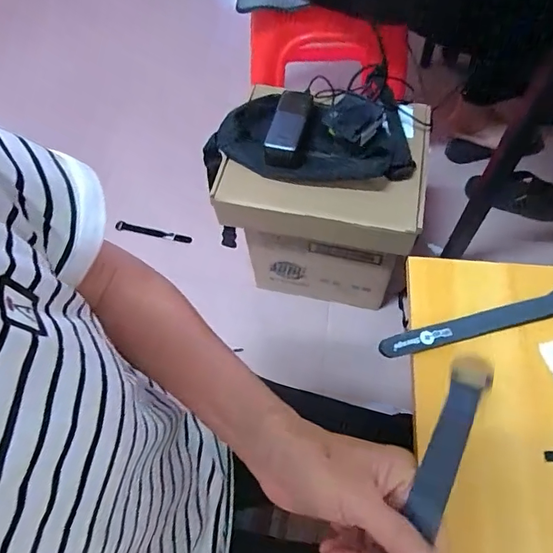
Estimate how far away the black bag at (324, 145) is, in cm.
72.3
